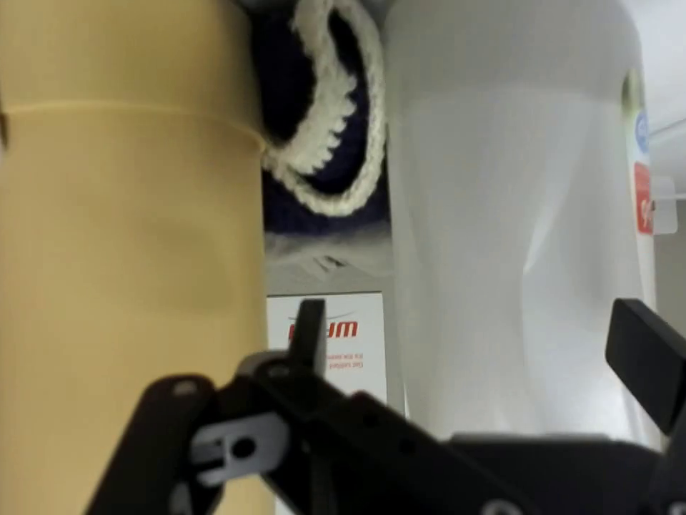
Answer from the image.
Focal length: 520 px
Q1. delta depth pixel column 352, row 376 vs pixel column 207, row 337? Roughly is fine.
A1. 66 cm

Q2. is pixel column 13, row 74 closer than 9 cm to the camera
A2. nope

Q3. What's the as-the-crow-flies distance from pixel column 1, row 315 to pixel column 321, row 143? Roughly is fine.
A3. 11 cm

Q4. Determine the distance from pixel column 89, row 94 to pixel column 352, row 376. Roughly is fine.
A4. 72 cm

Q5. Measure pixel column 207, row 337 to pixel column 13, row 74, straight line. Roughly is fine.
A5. 9 cm

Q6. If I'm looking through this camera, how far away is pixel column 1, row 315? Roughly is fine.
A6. 15 cm

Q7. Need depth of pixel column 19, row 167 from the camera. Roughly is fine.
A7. 15 cm

